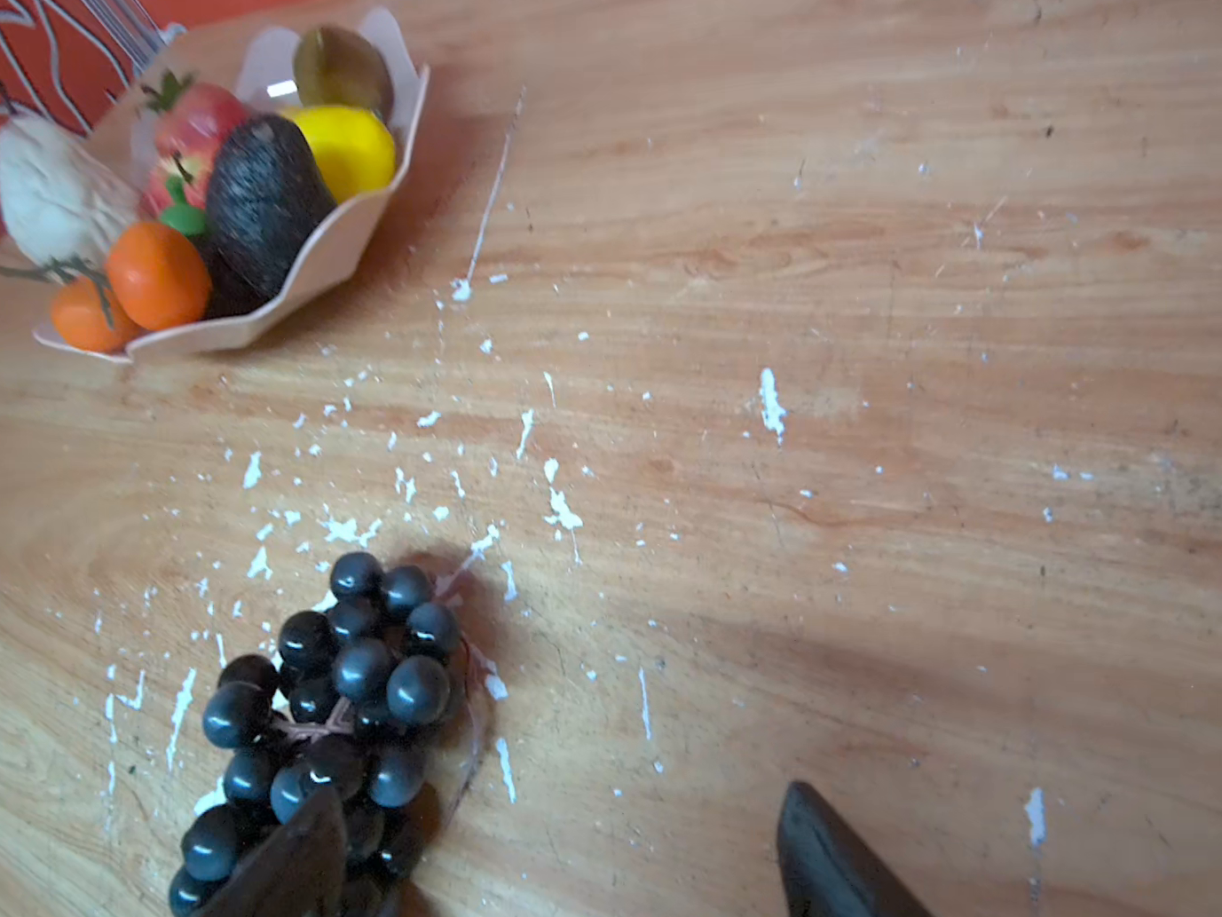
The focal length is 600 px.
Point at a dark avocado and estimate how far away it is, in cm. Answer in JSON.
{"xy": [266, 200], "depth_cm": 26.3}
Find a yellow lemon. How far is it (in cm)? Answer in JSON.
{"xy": [349, 141], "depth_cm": 31.5}
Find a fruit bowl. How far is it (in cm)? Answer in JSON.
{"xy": [326, 263], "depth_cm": 29.4}
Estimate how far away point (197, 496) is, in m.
0.32
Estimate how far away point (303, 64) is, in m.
0.34
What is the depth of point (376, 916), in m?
0.17
